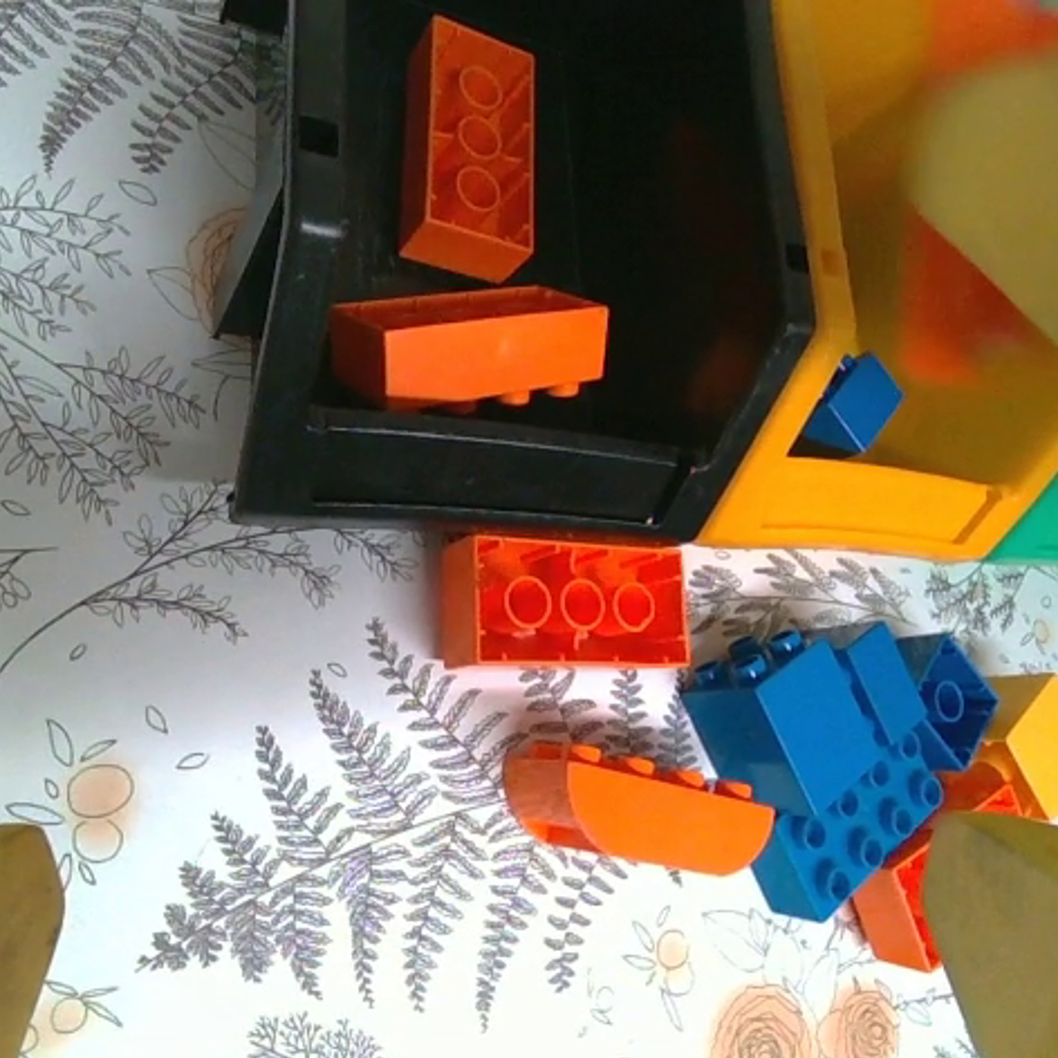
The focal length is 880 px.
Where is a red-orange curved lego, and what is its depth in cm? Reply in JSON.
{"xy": [572, 796], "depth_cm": 19.8}
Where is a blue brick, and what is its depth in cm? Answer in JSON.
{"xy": [817, 857], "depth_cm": 24.2}
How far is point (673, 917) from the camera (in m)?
0.240
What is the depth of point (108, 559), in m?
0.194
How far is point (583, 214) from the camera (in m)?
0.267
